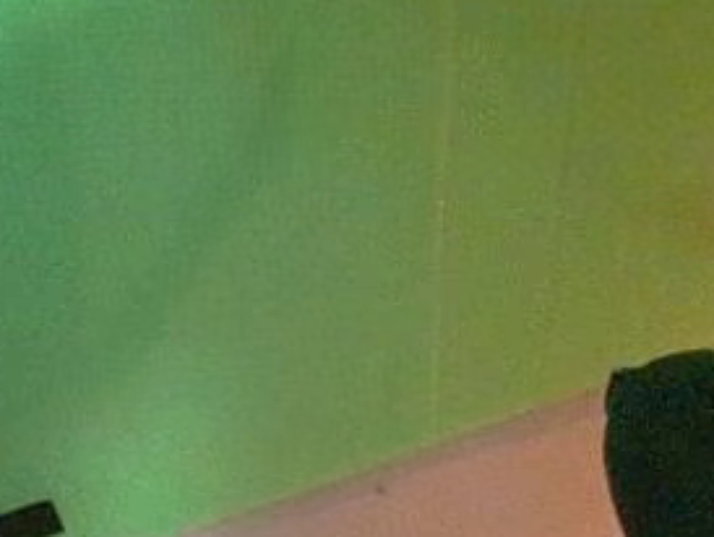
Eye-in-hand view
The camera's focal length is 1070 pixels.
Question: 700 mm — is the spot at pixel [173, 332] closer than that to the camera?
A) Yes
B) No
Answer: A

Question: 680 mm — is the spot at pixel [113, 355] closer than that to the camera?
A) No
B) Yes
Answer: B

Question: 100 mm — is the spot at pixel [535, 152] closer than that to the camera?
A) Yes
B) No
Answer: B

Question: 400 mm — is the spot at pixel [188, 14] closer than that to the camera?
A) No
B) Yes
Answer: B

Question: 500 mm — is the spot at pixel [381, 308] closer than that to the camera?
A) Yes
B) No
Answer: A

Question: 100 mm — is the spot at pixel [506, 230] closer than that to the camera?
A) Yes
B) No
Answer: B

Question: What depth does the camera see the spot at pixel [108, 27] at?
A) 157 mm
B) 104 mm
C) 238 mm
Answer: C

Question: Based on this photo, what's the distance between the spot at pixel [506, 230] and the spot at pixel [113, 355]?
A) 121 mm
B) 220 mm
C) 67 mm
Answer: A

